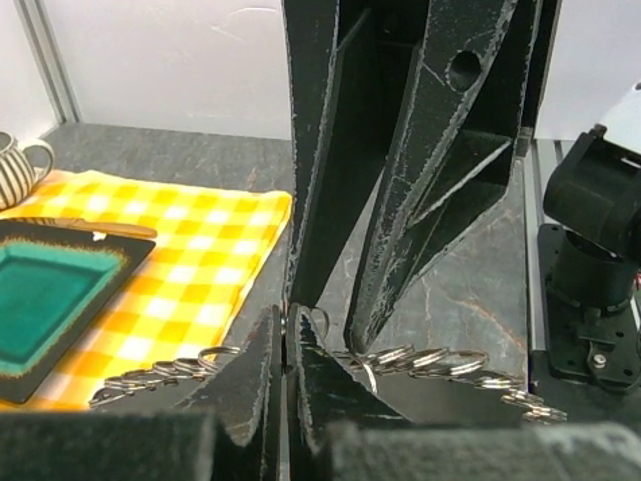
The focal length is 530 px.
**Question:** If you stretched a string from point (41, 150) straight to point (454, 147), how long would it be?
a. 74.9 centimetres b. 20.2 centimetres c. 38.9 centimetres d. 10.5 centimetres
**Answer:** a

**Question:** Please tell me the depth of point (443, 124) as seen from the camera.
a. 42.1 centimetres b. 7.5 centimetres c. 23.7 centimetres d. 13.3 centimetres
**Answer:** d

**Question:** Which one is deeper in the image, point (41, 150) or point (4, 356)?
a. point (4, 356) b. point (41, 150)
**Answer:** b

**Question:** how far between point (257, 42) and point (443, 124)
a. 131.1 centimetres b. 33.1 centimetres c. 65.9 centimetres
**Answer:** c

